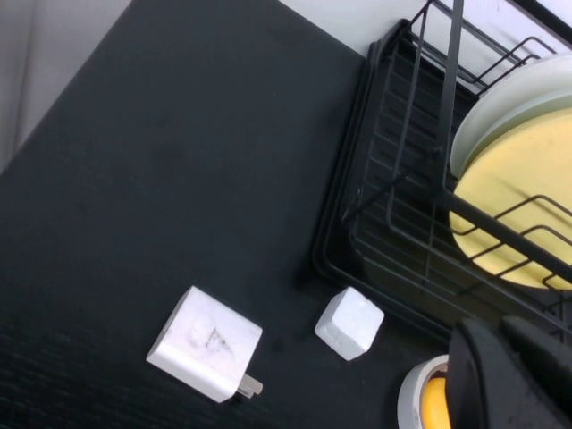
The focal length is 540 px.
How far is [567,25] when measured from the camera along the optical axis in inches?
21.85

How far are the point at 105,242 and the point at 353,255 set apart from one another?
17.8 cm

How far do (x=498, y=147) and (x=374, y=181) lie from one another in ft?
0.364

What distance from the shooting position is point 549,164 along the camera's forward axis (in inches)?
15.90

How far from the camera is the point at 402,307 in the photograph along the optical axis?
0.427 meters

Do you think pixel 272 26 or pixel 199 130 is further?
pixel 272 26

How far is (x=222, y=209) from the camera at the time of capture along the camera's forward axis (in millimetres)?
411

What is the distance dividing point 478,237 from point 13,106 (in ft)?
2.050

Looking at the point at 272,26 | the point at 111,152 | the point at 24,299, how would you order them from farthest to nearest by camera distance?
the point at 272,26 → the point at 111,152 → the point at 24,299

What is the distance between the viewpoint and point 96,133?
391 millimetres

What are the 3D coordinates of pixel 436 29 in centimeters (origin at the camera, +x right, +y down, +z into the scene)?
(17.4, -21.8, 61.5)

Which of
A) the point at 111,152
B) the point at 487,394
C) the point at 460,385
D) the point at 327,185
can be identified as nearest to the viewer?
the point at 487,394

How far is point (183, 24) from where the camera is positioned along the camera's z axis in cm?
49.6

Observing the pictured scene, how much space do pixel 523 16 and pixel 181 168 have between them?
415mm

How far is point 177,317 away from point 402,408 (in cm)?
18.2

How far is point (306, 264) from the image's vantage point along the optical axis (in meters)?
0.423

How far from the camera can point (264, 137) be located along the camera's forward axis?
0.473m

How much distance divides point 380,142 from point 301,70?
0.366 feet

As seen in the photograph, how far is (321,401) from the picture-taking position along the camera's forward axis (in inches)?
14.48

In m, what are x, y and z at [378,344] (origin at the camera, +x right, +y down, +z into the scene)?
(0.074, 0.094, 0.416)

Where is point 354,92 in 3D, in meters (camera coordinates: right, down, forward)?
(0.076, -0.137, 0.572)

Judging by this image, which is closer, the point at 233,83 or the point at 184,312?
the point at 184,312

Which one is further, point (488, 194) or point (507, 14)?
point (507, 14)
